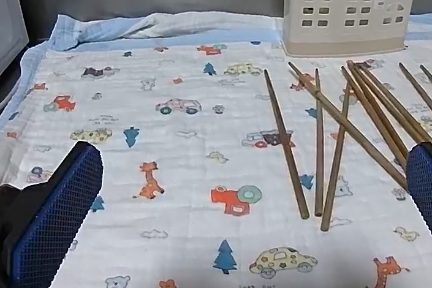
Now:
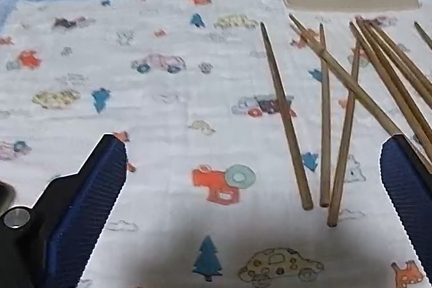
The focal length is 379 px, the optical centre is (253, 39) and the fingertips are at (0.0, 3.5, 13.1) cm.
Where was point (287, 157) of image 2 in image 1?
[287, 178]
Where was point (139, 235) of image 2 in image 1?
[168, 240]
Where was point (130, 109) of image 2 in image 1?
[156, 143]
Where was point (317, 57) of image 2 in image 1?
[312, 98]
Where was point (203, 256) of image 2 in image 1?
[221, 255]
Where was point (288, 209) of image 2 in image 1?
[288, 219]
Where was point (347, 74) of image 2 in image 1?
[338, 111]
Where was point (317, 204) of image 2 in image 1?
[313, 214]
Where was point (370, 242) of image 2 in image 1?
[356, 242]
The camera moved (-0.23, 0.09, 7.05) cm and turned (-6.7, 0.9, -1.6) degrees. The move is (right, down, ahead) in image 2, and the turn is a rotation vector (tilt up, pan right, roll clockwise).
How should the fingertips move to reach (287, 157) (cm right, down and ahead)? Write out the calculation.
In image 1: (287, 178)
Lens distortion: too large to triangulate
Depth by eye ≈ 27.9 cm
Right of the camera ≈ 2.6 cm
Down from the camera ≈ 9.0 cm
Offset = (right, down, depth) − fingertips = (2.6, 9.0, 27.9) − (0.0, 3.5, 13.1) = (2.6, 5.5, 14.8) cm
Between the fingers? no
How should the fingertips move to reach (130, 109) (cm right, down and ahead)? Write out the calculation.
In image 1: (156, 143)
Lens distortion: small
Corrected for the turn = (156, 143) rotated by (6.7, -0.9, 1.6) degrees = (150, 94)
Parallax in x = 150 − 130 = 20 px
Pixels from centre = 150 − 253 = -103 px
Depth = (focal length × move right − pixels from centre × move ahead) / parallax = (379 × (-0.23) − (-103) × 7.05) / 20 = (-87.17 − (-726.15)) / 20 = 638.98 / 20 = 31.9 cm
Right of the camera ≈ -10.9 cm
Down from the camera ≈ 6.2 cm
Offset = (right, down, depth) − fingertips = (-10.9, 6.2, 31.9) − (0.0, 3.5, 13.1) = (-10.9, 2.7, 18.8) cm
Between the fingers? no
